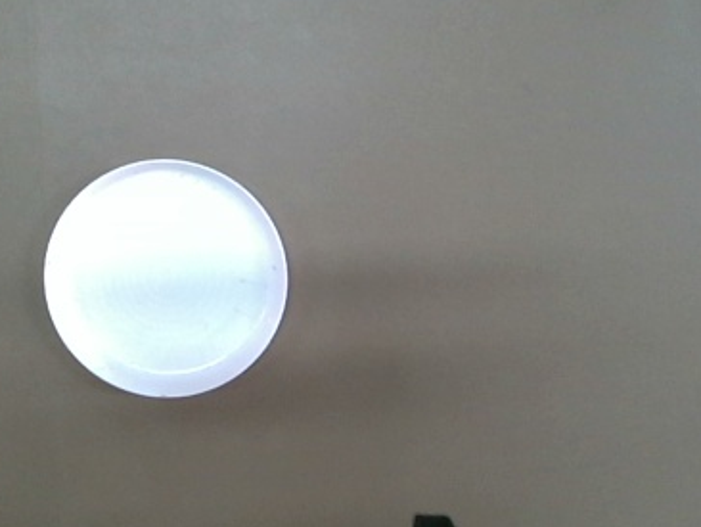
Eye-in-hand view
the point at (408, 447) depth value: 62.6cm
the point at (454, 14) z-depth: 57.2cm
the point at (324, 83) depth value: 56.5cm
lens-to-point at (313, 194) distance: 57.8cm
